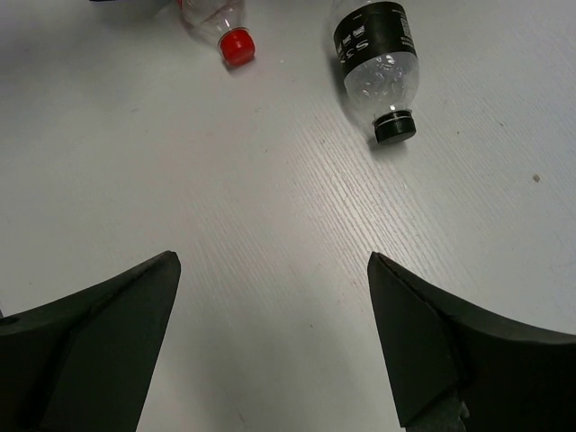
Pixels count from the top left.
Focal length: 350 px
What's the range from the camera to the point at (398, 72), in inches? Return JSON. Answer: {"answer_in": 10.6}
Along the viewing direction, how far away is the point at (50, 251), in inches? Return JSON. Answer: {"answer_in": 13.1}
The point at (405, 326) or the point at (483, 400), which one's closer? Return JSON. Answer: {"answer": "point at (483, 400)"}
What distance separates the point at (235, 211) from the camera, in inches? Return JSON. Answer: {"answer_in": 12.6}
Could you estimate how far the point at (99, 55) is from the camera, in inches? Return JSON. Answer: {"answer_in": 14.1}
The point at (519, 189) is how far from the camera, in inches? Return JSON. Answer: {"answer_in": 11.8}
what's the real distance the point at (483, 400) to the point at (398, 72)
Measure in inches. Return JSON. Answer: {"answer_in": 10.2}
